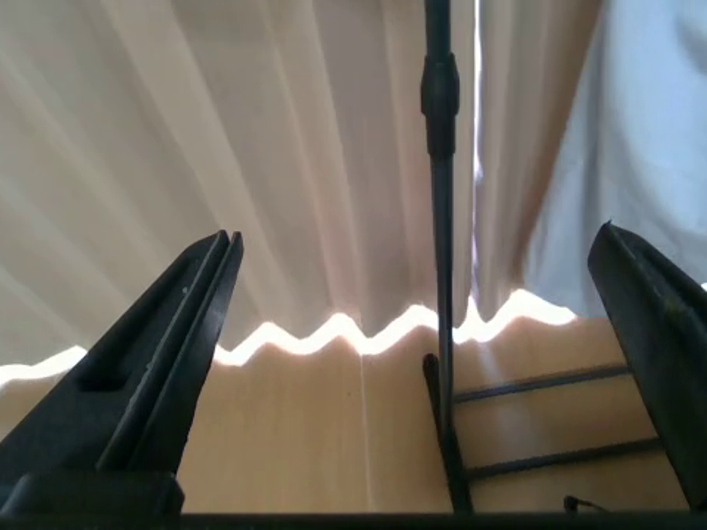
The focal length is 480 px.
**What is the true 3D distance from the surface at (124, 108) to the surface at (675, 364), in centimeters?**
The distance is about 76 centimeters.

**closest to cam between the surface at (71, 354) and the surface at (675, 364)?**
Pretty sure it's the surface at (675, 364).

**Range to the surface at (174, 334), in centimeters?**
Its depth is about 11 centimeters.

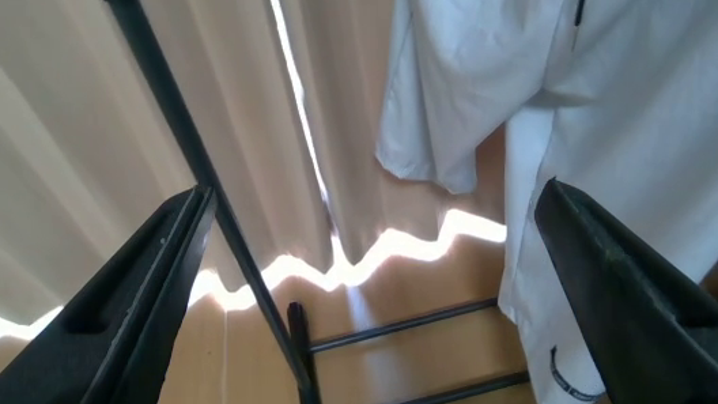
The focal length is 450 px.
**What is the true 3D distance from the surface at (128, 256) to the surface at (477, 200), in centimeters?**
The distance is about 86 centimeters.

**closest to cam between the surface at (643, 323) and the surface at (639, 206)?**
Pretty sure it's the surface at (643, 323).

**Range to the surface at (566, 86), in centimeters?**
Its depth is about 43 centimeters.

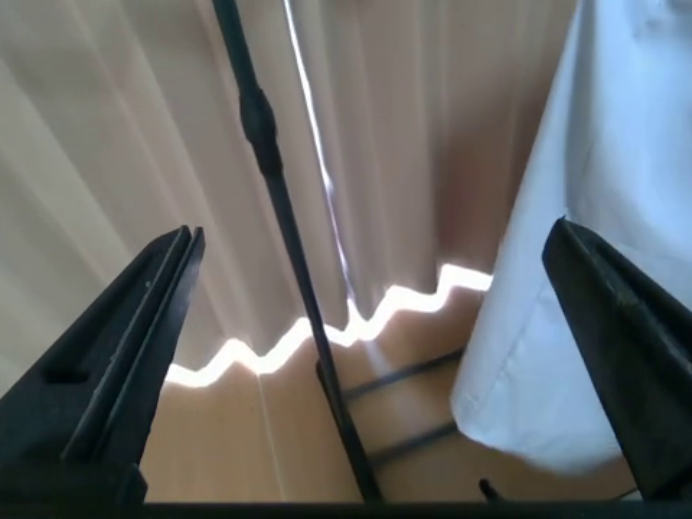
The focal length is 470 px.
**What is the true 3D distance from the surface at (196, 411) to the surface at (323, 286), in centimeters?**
The distance is about 42 centimeters.

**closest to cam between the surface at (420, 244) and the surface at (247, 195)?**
Pretty sure it's the surface at (247, 195).

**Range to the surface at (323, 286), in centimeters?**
Its depth is about 106 centimeters.

